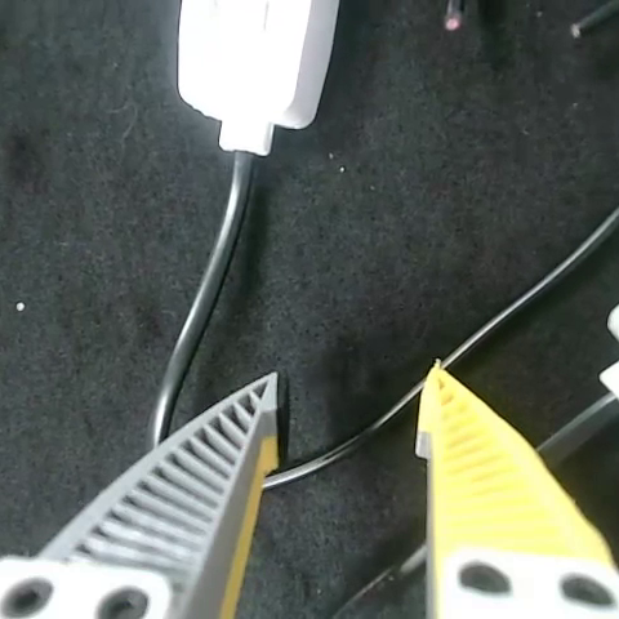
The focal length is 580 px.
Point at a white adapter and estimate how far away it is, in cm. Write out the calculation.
Pixel: (254, 57)
Opposite edges: (178, 77), (324, 77)
Size in pixels = 324 - 178 = 146 px
Physical size ≈ 3.2 cm
Distance from the camera = focal length · physical size / size in pixels = 580 · 3.2 / 146 = 12.7 cm
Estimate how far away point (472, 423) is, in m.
0.10
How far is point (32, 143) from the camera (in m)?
0.16
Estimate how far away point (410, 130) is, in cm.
13.2
